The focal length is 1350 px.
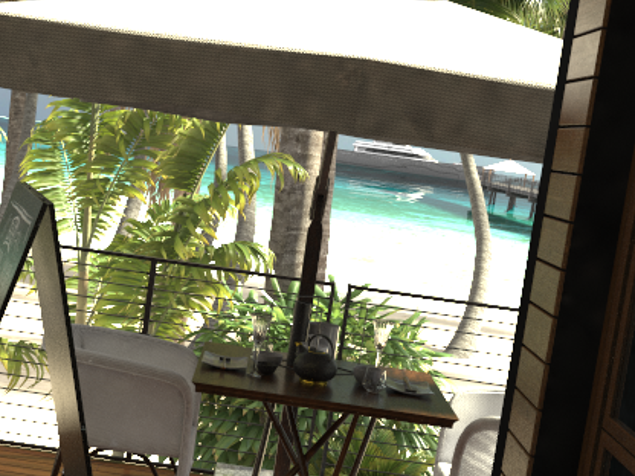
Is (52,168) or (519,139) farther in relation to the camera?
(52,168)

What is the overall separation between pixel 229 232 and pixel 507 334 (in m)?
24.2

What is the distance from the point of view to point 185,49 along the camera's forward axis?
391 cm

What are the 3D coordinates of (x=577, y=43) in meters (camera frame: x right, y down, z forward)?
(0.66, -0.50, 3.58)

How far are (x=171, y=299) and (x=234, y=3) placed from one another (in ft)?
21.5

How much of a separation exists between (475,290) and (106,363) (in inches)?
897

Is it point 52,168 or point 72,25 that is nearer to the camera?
point 72,25

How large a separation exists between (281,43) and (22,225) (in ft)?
3.26

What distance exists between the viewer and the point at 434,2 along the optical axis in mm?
4790

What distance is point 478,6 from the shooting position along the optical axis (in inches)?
1246

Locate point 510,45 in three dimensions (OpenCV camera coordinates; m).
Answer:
(0.60, -0.61, 4.36)

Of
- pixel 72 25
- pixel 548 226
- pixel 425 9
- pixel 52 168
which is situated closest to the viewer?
pixel 548 226

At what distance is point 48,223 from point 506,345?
26174 millimetres

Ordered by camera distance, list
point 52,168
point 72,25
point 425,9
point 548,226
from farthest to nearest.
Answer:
point 52,168
point 425,9
point 72,25
point 548,226

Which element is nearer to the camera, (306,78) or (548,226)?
(548,226)

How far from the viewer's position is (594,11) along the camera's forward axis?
344cm

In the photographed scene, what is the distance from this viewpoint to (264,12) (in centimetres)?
433

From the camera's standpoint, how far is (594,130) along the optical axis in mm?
3349

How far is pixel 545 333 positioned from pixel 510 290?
4286 centimetres

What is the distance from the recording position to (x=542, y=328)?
3.47 m

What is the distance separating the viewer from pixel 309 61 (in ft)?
12.9

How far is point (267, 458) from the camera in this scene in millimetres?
10725

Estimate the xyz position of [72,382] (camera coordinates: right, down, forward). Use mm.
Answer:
(-610, 359, 3327)
